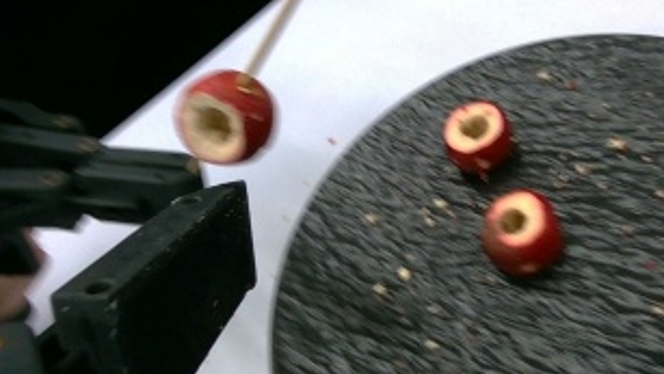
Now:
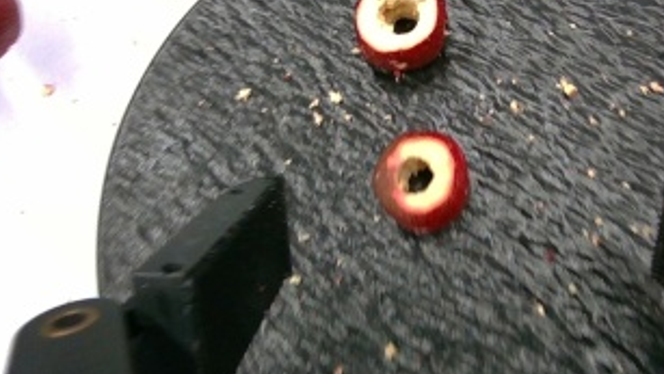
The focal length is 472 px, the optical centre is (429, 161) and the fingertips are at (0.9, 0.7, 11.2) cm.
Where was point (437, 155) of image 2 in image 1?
[527, 202]
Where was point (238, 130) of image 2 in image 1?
[372, 241]
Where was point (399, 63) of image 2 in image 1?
[482, 161]
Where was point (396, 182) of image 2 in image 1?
[499, 229]
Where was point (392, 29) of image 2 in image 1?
[472, 139]
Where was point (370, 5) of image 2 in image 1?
[453, 126]
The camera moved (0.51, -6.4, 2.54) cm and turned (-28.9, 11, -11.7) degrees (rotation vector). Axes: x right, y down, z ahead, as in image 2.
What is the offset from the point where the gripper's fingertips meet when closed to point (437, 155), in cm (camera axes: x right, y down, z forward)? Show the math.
In image 1: (527, 202)
Lens distortion: small
With the camera's turn undone = (527, 202) rotated by (28.9, -11, 11.7) degrees = (453, -34)
Parallax in y = -34 - 155 = -189 px
Pixels from centre = -34 - 161 = -195 px
Depth = (focal length * move down - pixels from centre * move ahead) / parallax = (472 * (-6.4) - (-195) * 2.54) / (-189) = (-3020.8 - (-495.3)) / (-189) = -2525.5 / (-189) = 13.4 cm
Right of the camera = (x - centre x) * depth / focal length = (437 - 429) * 13.4 / 472 = 0.2 cm
Down from the camera = (y - centre y) * depth / focal length = (155 - 161) * 13.4 / 472 = -0.2 cm
From the fingertips = (right, down, depth) - fingertips = (0.2, -0.2, 13.4) - (0.9, 0.7, 11.2) = (-0.7, -0.9, 2.2) cm
Is that point where the fingertips would close? no
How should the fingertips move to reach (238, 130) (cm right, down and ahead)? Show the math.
In image 1: (372, 241)
Lens distortion: small
With the camera's turn undone = (372, 241) rotated by (28.9, -11, 11.7) degrees = (279, -31)
Parallax in y = -31 - 130 = -161 px
Pixels from centre = -31 - 161 = -192 px
Depth = (focal length * move down - pixels from centre * move ahead) / parallax = (472 * (-6.4) - (-192) * 2.54) / (-161) = (-3020.8 - (-487.68)) / (-161) = -2533.12 / (-161) = 15.7 cm
Right of the camera = (x - centre x) * depth / focal length = (238 - 429) * 15.7 / 472 = -6.4 cm
Down from the camera = (y - centre y) * depth / focal length = (130 - 161) * 15.7 / 472 = -1.0 cm
From the fingertips = (right, down, depth) - fingertips = (-6.4, -1.0, 15.7) - (0.9, 0.7, 11.2) = (-7.3, -1.7, 4.5) cm
Is that point where the fingertips would close? no
